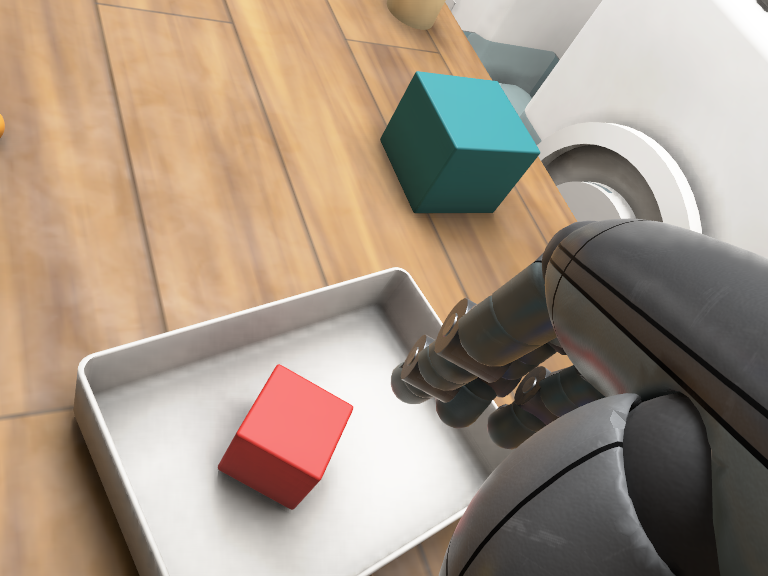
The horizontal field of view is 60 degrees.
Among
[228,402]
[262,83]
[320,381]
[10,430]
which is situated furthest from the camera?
[262,83]

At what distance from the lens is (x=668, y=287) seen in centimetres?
9.8

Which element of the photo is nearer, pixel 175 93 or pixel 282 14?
pixel 175 93

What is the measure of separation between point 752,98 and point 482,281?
2.413ft

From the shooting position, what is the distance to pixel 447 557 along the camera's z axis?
10.2cm

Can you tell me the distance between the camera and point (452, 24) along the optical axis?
2.619 feet

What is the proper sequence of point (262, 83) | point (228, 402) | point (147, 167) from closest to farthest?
point (228, 402) → point (147, 167) → point (262, 83)

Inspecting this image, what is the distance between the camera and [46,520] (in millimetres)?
327

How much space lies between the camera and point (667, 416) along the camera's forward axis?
8.4 centimetres

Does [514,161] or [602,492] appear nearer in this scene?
[602,492]

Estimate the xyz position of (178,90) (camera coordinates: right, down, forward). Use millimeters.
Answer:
(-169, -162, 542)

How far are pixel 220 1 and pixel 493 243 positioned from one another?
352 mm

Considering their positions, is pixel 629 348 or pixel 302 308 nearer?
pixel 629 348

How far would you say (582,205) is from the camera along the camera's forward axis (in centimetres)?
123.2

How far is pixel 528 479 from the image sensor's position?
90mm

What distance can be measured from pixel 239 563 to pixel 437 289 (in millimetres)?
260

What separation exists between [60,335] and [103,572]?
0.14m

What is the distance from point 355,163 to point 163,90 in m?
0.17

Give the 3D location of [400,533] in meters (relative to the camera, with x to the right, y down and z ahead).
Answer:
(0.010, 0.147, 0.394)

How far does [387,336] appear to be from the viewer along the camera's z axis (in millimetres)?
477

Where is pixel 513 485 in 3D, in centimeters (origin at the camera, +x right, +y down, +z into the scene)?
(1.8, 2.8, 9.2)

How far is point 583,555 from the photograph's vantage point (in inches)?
3.22

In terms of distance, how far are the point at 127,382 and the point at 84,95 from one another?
24.7cm
